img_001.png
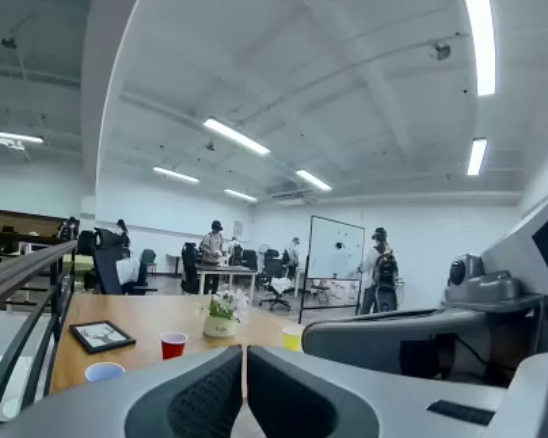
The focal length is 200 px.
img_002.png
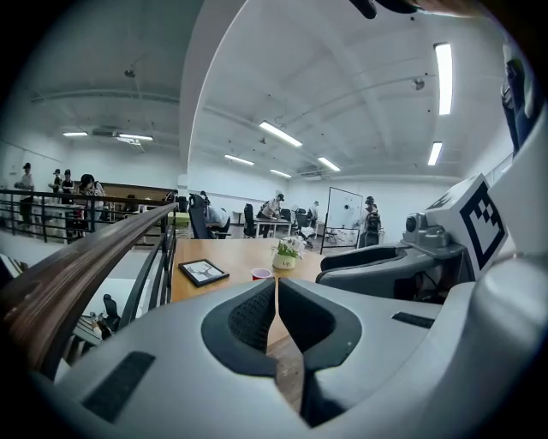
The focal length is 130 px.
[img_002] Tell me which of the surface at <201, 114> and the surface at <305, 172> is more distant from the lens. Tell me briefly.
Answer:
The surface at <305, 172> is more distant.
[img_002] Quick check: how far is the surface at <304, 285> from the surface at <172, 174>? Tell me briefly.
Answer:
About 20.5 ft.
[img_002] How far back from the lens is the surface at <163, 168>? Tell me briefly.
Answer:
That's 13.4 ft.
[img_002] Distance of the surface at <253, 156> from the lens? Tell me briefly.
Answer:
About 18.6 ft.
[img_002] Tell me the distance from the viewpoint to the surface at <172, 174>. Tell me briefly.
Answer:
Roughly 14.2 ft from the viewpoint.
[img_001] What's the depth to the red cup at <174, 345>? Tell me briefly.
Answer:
Looks like 1.4 ft.
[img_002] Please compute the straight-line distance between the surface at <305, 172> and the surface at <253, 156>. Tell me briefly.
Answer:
Looks like 8.7 ft.
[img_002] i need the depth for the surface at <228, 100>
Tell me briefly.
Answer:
I'd estimate 8.0 ft.
